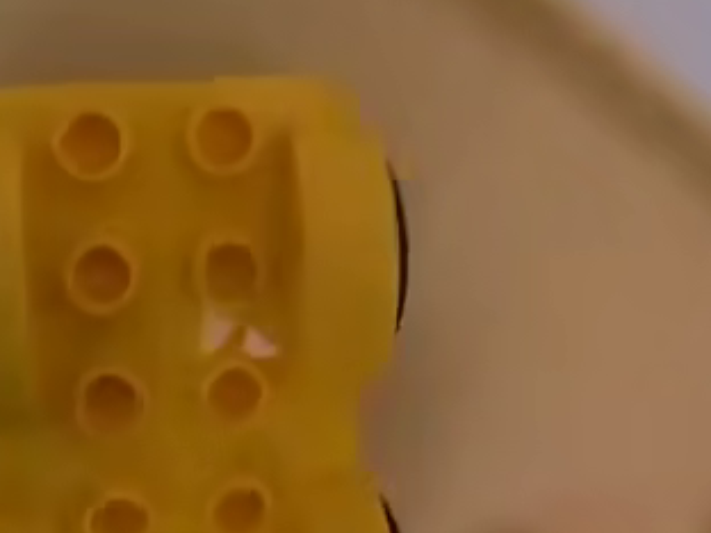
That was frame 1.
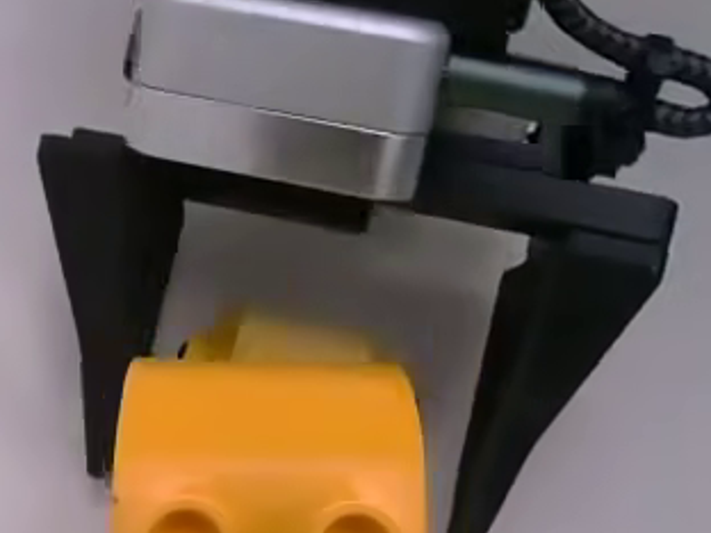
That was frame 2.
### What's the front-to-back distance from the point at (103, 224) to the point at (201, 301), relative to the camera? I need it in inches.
2.6

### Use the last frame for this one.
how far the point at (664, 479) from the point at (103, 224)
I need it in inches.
6.3

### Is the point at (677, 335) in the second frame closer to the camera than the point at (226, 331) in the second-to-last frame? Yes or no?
No.

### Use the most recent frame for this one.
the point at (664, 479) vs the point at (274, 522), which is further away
point at (664, 479)

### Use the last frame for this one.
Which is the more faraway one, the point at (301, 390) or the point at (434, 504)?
point at (434, 504)

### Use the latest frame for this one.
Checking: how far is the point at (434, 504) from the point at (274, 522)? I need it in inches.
5.9

